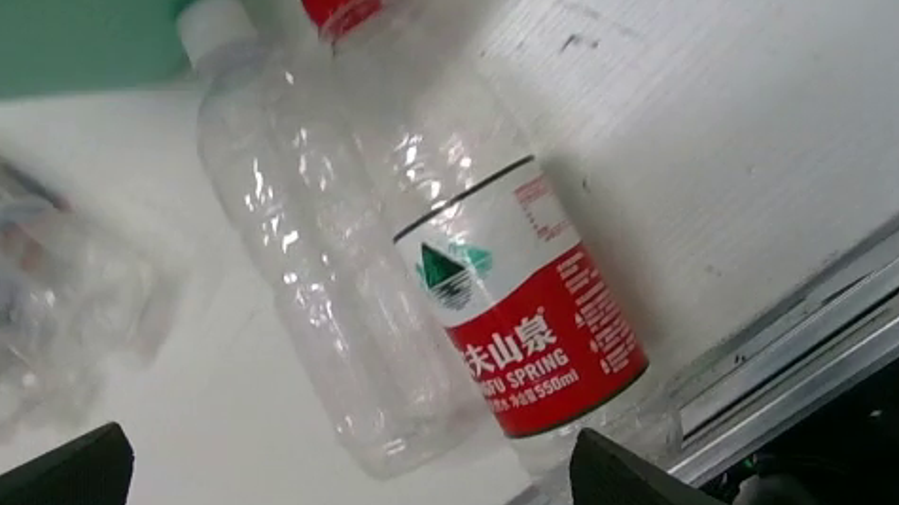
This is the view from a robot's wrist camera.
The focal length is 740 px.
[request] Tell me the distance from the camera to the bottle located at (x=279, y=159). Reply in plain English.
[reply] Depth: 35.6 cm.
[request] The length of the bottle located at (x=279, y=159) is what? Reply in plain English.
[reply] I'd say 23.2 cm.
